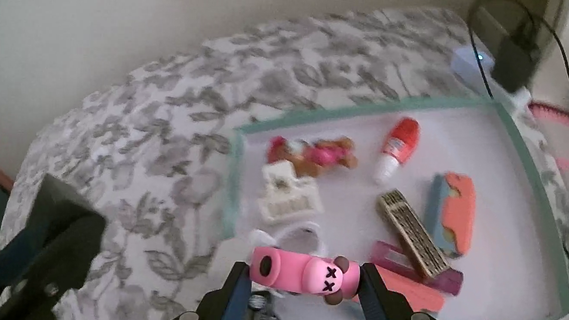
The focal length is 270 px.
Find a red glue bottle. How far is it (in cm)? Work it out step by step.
Position in the image: (400, 145)
Opposite edges: (384, 143), (407, 159)
Apparent span = √((407 - 384)² + (159 - 143)²) = 28 px
Real span ≈ 2.5 cm
Depth = focal length · real span / apparent span = 270 · 2.5 / 28 = 24.1 cm
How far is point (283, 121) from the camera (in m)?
0.260
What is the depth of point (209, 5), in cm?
39.8
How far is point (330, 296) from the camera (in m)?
0.101
